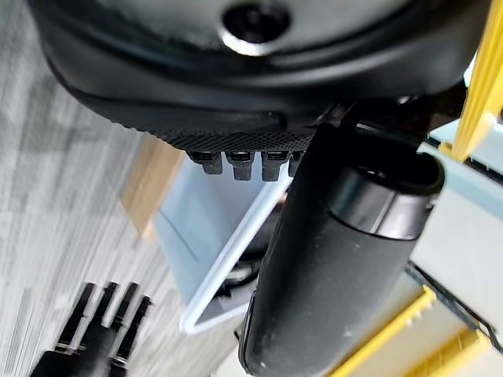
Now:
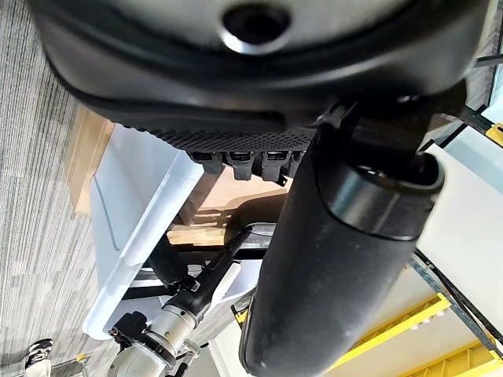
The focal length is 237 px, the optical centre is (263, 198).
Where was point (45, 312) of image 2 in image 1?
hidden
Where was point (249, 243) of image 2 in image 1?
hidden
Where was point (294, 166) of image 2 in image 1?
on the gripper
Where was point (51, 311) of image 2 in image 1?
hidden
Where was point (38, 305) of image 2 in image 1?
hidden
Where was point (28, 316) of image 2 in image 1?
hidden
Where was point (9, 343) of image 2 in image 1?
out of view
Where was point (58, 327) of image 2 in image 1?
hidden
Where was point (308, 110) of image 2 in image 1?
on the gripper
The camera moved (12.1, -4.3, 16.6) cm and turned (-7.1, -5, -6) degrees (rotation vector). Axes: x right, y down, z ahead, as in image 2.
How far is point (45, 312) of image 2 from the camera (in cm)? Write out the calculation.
Match in image 1: hidden, so can't triangulate
Estimated depth ≈ 94.6 cm
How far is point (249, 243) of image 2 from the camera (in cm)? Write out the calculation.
Match in image 1: hidden, so can't triangulate
Estimated depth ≈ 43.0 cm
